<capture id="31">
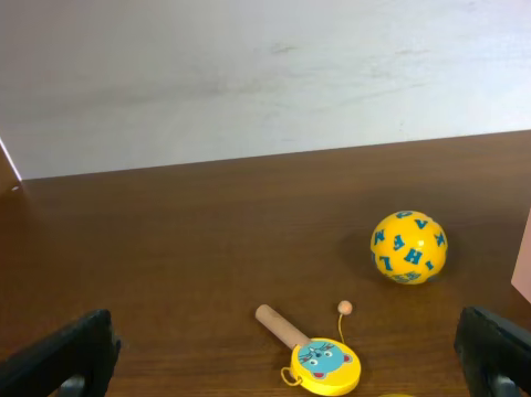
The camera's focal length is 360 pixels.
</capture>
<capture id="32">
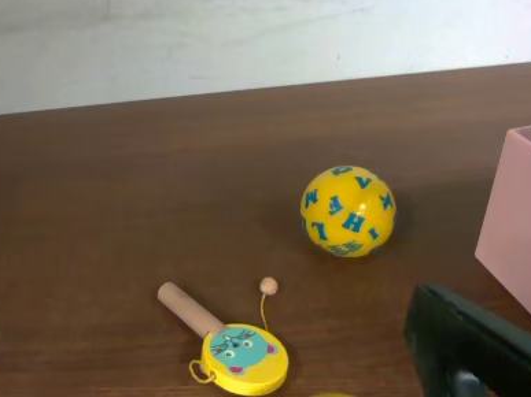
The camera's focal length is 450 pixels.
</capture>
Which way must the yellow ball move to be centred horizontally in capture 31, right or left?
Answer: left
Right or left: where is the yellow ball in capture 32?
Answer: right
